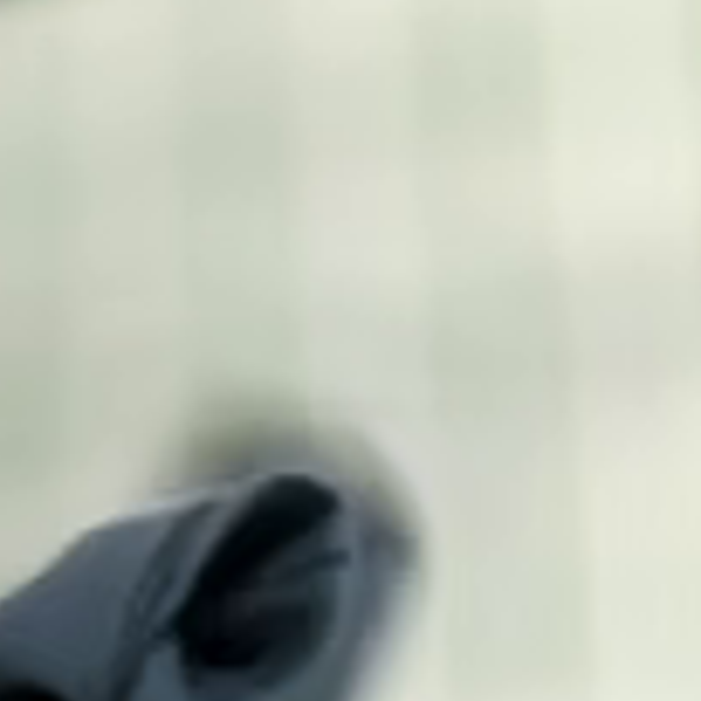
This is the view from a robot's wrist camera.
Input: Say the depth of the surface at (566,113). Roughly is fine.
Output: Maybe 505 mm.
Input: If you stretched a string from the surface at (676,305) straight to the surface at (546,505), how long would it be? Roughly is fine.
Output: That's roughly 69 mm.
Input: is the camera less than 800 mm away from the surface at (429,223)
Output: Yes.
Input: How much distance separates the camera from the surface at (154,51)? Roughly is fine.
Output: Close to 555 mm.
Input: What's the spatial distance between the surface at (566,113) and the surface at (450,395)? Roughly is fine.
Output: I'd say 96 mm.
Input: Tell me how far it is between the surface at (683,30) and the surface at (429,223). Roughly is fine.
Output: Roughly 95 mm.
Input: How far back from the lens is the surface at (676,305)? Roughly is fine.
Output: Roughly 477 mm from the viewpoint.
